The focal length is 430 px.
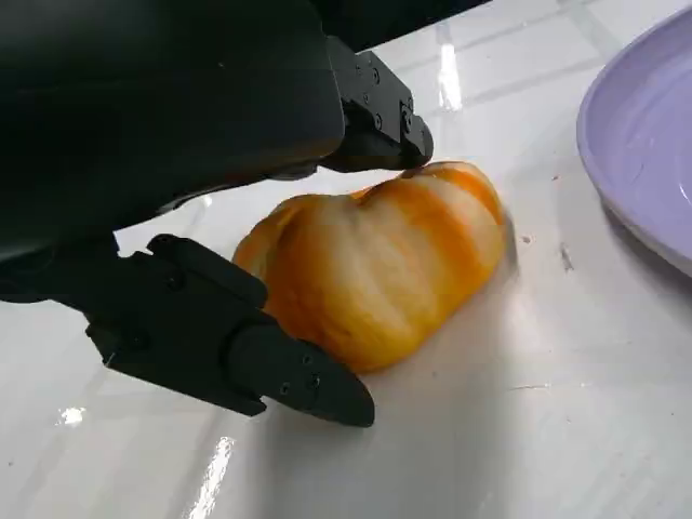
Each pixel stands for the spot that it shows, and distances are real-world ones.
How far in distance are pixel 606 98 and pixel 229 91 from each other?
0.15 meters

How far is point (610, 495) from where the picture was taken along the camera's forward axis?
9.8cm

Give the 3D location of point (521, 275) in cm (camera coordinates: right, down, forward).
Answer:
(6.0, 0.5, 15.1)

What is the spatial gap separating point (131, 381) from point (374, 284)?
139mm

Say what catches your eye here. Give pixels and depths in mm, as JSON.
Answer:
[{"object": "lavender plate", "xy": [648, 142], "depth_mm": 159}, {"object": "orange-and-white striped bread roll", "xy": [377, 270], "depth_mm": 132}]

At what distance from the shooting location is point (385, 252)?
134 millimetres

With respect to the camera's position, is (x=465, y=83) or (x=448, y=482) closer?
(x=448, y=482)

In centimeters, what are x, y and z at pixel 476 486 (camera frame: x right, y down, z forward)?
(3.2, 5.9, 11.0)

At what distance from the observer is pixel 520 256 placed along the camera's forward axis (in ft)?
0.51

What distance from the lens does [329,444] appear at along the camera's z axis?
13.5cm

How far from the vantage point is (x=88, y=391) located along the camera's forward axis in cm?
20.6

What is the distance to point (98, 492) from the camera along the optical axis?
160mm

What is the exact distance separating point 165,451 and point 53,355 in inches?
5.28

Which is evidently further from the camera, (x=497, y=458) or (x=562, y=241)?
(x=562, y=241)

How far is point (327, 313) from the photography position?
0.13 m

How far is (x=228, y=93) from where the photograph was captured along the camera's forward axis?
68 millimetres

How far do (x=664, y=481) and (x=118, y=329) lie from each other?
0.398 ft

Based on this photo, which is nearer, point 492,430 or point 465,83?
point 492,430
